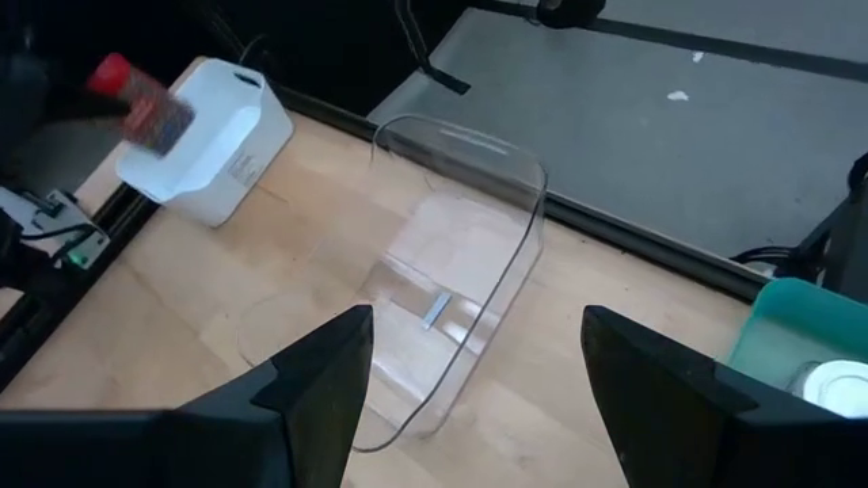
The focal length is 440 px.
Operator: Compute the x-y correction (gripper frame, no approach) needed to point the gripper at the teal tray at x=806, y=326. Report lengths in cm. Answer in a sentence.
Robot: The in-plane displacement from the gripper axis to the teal tray at x=806, y=326 amounts to 26.4 centimeters to the right and 11.3 centimeters down.
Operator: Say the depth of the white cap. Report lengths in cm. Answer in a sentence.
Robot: Its depth is about 22.6 centimeters.
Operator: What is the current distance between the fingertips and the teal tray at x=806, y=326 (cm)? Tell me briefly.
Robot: 34.2 centimeters, roughly.
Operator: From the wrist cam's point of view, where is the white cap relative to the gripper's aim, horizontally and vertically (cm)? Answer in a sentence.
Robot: The offset is 19.7 centimeters to the right and 9.0 centimeters down.
